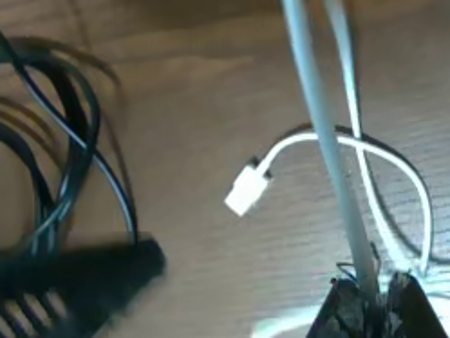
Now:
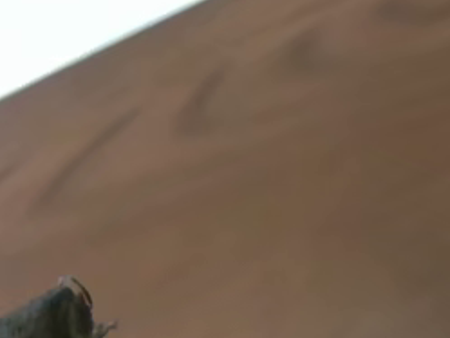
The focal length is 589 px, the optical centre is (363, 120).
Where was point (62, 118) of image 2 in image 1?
out of view
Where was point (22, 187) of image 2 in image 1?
out of view
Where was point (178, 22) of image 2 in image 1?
out of view
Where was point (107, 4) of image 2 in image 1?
out of view
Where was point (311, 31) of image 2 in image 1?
out of view
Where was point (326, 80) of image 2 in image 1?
out of view
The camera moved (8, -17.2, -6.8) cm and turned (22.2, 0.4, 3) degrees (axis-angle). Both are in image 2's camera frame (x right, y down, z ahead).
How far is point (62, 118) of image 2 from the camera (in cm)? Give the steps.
Match in image 1: out of view, so can't triangulate
Depth by eye ~ 46.4 cm
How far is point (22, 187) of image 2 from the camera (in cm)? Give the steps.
Match in image 1: out of view, so can't triangulate
Depth by eye ~ 45.8 cm
